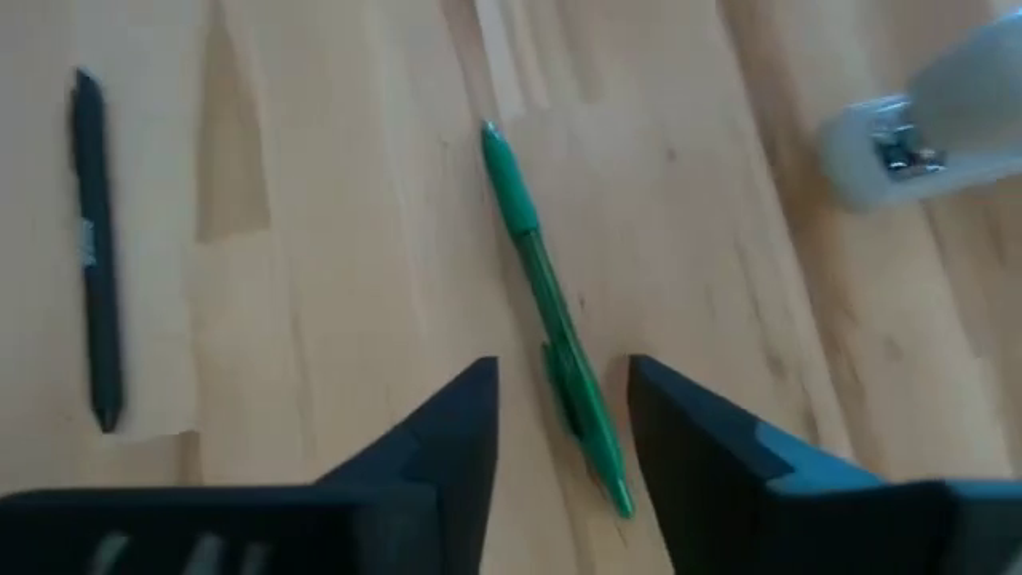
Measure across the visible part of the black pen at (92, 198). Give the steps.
Physical span: about 14.5 cm
Edges: (84, 72), (109, 432)
Span in the image = sqrt((109 - 84)^2 + (432 - 72)^2) = 361 px
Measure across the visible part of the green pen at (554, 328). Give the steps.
Physical span: about 14.1 cm
Edges: (482, 128), (621, 514)
Span in the image = sqrt((621 - 482)^2 + (514 - 128)^2) = 410 px
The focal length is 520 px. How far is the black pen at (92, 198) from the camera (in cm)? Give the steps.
Depth = focal length * physical span / span in the image = 520 * 14.5 / 361 = 20.9 cm
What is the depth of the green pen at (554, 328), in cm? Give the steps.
Depth = focal length * physical span / span in the image = 520 * 14.1 / 410 = 17.9 cm
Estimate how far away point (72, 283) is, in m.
0.203
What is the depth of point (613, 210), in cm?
18.4
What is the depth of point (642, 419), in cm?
9.6
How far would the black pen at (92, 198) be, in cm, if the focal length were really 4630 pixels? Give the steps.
Depth = focal length * physical span / span in the image = 4630 * 14.5 / 361 = 186.0 cm
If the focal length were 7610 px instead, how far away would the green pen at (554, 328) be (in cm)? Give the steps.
Depth = focal length * physical span / span in the image = 7610 * 14.1 / 410 = 261.7 cm
